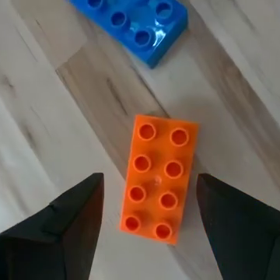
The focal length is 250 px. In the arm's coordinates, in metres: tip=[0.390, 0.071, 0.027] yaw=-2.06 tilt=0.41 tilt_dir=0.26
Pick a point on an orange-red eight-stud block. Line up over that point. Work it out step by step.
Orange-red eight-stud block: at (159, 180)
Spot straight below the gripper: (161, 179)
Offset right in the image ≈ -0.001 m
Offset up in the image ≈ 0.000 m
Image right, in the arm's axes = (cos(yaw), sin(yaw)) = (cos(-2.06), sin(-2.06)) = (-0.470, -0.883)
Image up, in the arm's axes = (-sin(yaw), cos(yaw)) = (0.883, -0.470)
Move = offset right × image right + offset up × image up = -0.001 × (-0.470, -0.883) + 0.000 × (0.883, -0.470) = (0.000, 0.001) m
Target = tip + move = (0.390, 0.071) + (0.000, 0.001) = (0.390, 0.072) m
Length of the move = √(0.000² + 0.001²) = 0.001 m
Lined up already (within 0.02 m)? 0.001 < 0.02, so yes
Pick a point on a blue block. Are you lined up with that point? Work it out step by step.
Blue block: at (131, 18)
Spot straight below the gripper: (161, 179)
Offset right in the image ≈ -0.015 m
Offset up in the image ≈ 0.081 m
Image right, in the arm's axes = (cos(yaw), sin(yaw)) = (cos(-2.06), sin(-2.06)) = (-0.470, -0.883)
Image up, in the arm's axes = (-sin(yaw), cos(yaw)) = (0.883, -0.470)
Move = offset right × image right + offset up × image up = -0.015 × (-0.470, -0.883) + 0.081 × (0.883, -0.470) = (0.079, -0.025) m
Target = tip + move = (0.390, 0.071) + (0.079, -0.025) = (0.469, 0.046) m
Length of the move = √(0.079² + (-0.025)²) = 0.083 m
Lined up (within 0.02 m)? 0.083 ≥ 0.02, so no
